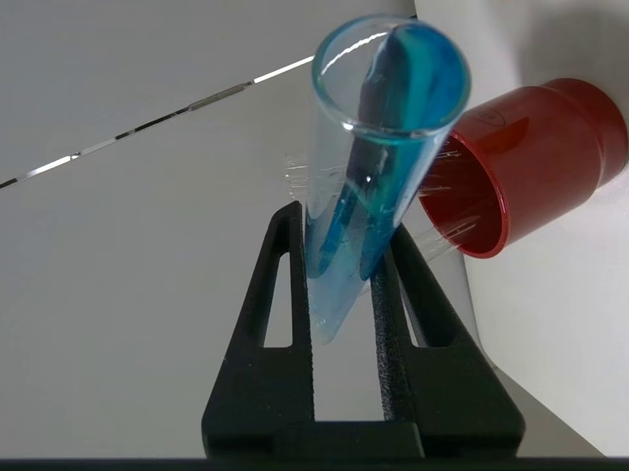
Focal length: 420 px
Input: the dark red cup, width
[A] 0.020 metres [B] 0.038 metres [C] 0.073 metres
Output: [C]
